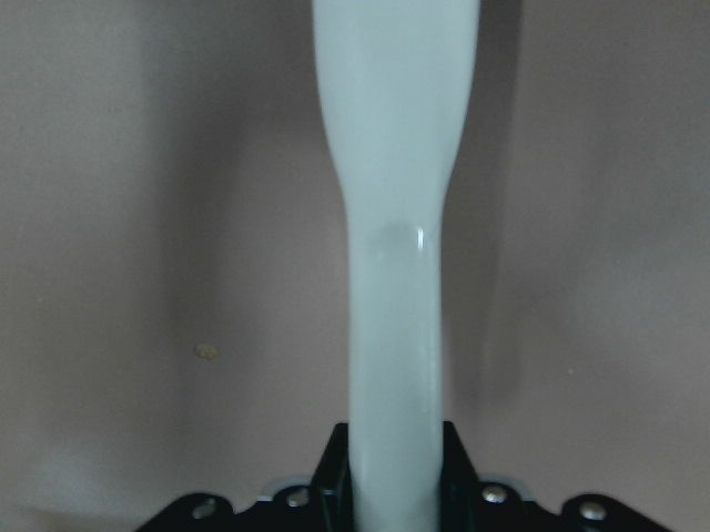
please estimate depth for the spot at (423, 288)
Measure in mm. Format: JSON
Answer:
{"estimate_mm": 131}
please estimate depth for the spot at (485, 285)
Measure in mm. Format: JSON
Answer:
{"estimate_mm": 202}
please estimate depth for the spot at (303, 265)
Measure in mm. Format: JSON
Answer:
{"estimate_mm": 203}
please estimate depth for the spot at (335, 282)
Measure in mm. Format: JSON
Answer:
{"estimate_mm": 204}
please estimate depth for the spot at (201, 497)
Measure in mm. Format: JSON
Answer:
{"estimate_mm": 109}
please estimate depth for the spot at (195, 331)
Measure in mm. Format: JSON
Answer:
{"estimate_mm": 214}
